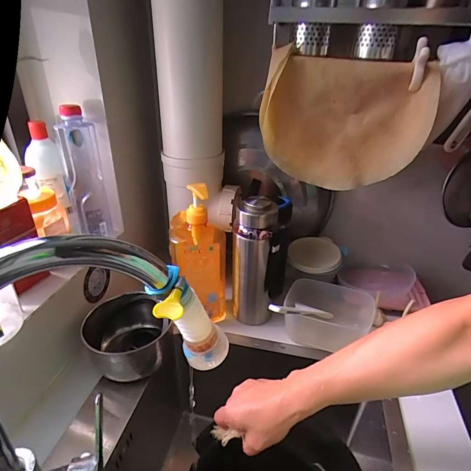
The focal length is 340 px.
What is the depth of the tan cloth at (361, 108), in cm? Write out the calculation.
Edges: (259, 113), (437, 113)
Physical size ≈ 27.8 cm
Size in the image = 437 − 259 = 178 px
Depth = focal length × physical size ÷ size in the image = 340 × 27.8 ÷ 178 = 53.1 cm
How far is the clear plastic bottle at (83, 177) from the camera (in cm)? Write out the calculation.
Edges: (68, 103), (97, 234)
Physical size ≈ 23.1 cm
Size in the image = √((97 − 68)² + (234 − 103)²) = 134 px
Depth = focal length × physical size ÷ size in the image = 340 × 23.1 ÷ 134 = 58.6 cm
